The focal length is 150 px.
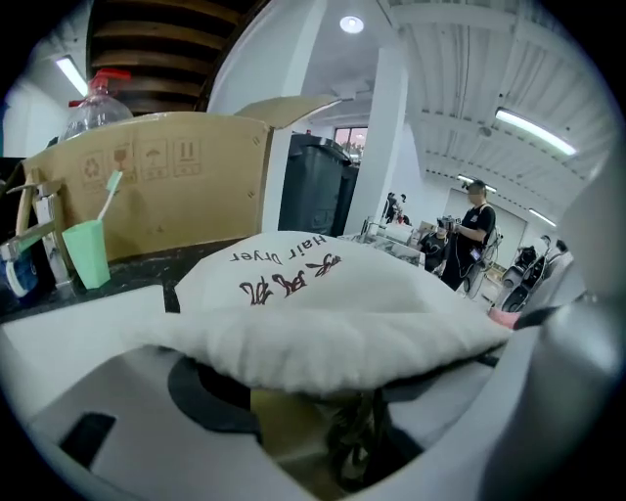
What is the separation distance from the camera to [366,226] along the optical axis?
875 millimetres

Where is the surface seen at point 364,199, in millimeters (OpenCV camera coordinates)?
(440, -427, 1148)

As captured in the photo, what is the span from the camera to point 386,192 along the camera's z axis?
113.2 cm

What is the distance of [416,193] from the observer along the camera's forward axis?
15.192 feet

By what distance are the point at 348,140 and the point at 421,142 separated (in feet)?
12.616

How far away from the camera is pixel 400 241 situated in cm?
140.7

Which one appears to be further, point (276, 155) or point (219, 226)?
point (276, 155)

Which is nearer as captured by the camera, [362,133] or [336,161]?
[336,161]

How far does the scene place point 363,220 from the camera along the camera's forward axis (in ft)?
3.912

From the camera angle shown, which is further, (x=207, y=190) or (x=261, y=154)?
(x=261, y=154)

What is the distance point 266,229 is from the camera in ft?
2.229

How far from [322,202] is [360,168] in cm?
50.4

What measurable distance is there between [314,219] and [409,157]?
598.9cm

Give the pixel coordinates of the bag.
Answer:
[323, 304]

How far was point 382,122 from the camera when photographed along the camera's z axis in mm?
894

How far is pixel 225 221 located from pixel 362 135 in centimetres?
702.0

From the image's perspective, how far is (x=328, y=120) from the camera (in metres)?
5.339

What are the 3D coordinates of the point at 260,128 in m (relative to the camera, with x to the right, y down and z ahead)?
(-0.107, -0.258, 0.251)
